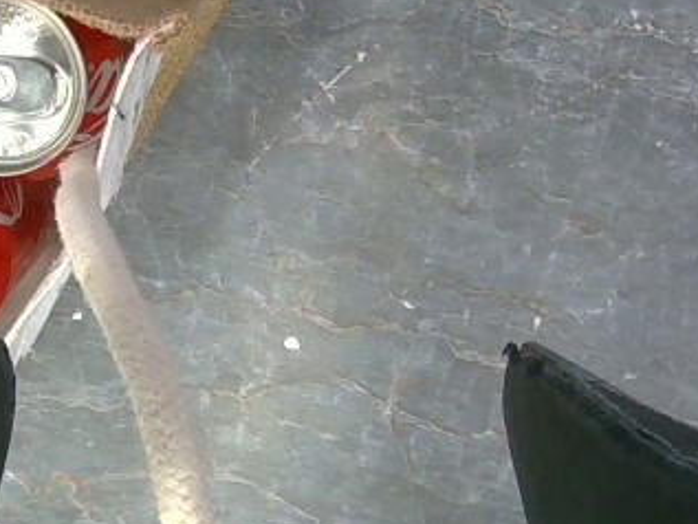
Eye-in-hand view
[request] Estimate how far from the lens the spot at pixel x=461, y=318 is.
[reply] Close to 39.5 centimeters.
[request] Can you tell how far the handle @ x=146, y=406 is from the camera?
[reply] 15.4 centimeters or so.
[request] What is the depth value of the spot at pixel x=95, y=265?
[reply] It's about 17.0 centimeters away.
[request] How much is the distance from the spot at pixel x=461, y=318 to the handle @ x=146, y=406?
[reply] They're about 25.6 centimeters apart.
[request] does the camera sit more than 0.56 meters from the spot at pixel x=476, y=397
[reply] no
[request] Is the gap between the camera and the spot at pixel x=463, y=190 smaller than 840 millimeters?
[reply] yes
